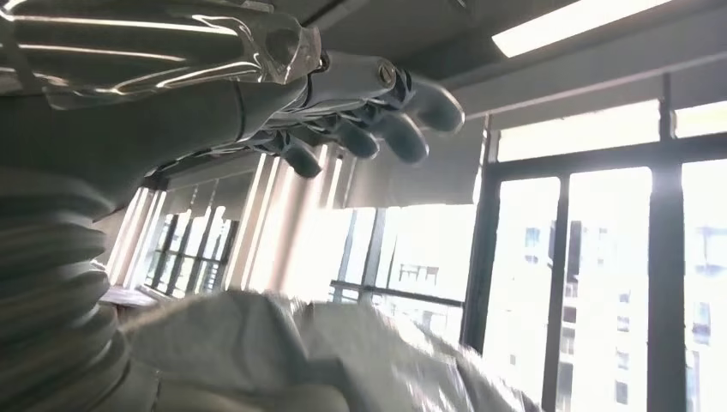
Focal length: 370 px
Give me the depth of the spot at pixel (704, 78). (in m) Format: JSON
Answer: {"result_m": 2.06}
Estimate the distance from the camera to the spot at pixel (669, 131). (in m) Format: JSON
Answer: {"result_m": 2.14}
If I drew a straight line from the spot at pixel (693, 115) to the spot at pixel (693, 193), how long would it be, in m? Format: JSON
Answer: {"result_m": 0.46}
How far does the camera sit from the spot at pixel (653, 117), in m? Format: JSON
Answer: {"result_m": 2.22}
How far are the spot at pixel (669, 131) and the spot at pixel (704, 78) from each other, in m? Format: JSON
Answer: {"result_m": 0.32}
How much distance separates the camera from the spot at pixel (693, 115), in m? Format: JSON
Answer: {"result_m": 2.09}
